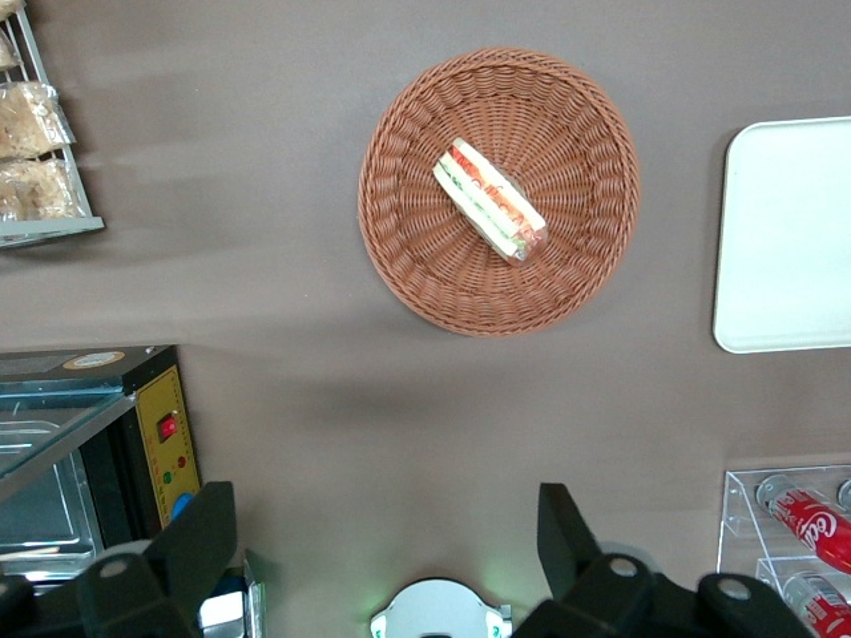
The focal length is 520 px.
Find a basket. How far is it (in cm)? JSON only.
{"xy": [545, 125], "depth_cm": 55.9}
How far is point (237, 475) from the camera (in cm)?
68.3
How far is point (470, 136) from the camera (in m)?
0.56
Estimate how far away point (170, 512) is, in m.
0.59
